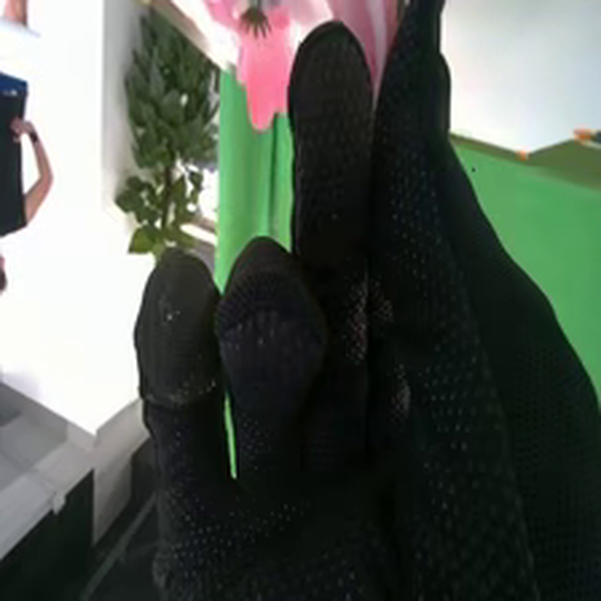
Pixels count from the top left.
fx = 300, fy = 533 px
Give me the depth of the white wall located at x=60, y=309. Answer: 267 cm
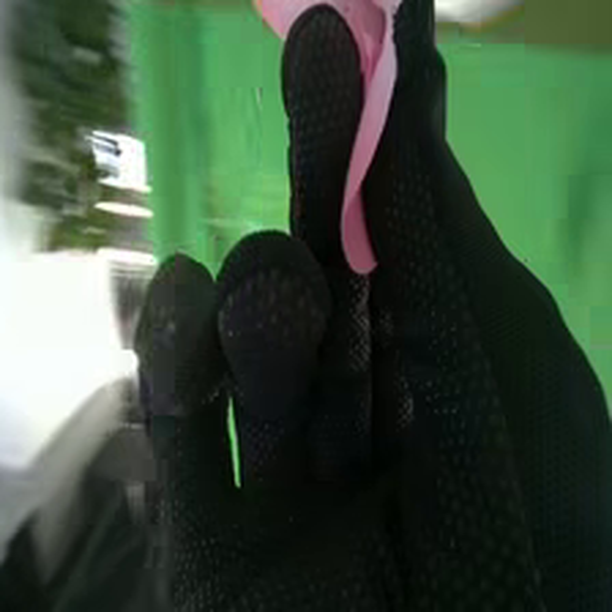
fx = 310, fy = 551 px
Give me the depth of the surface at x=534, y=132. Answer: 100 cm
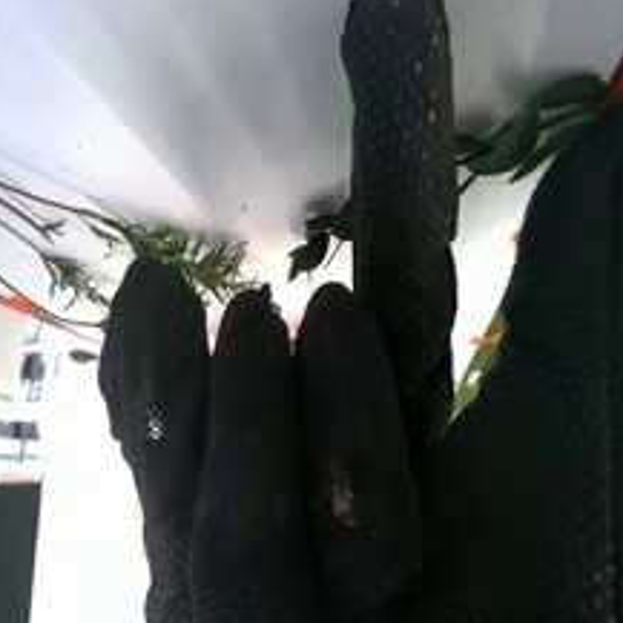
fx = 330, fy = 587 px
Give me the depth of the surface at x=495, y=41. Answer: 8 cm
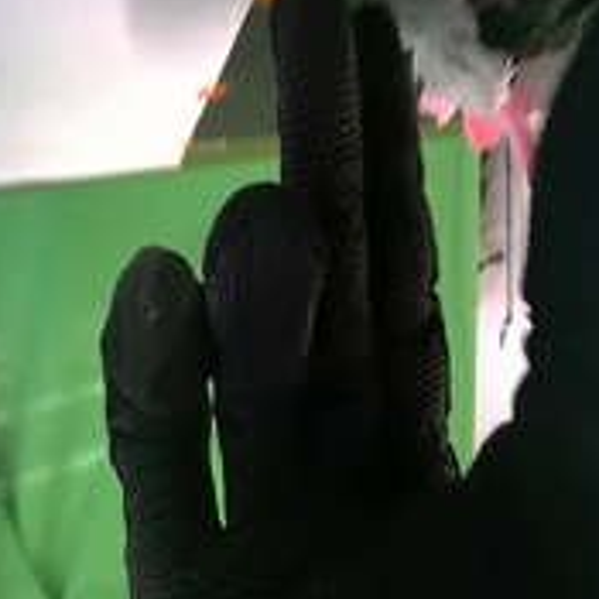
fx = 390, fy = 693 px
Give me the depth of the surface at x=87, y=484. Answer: 116 cm
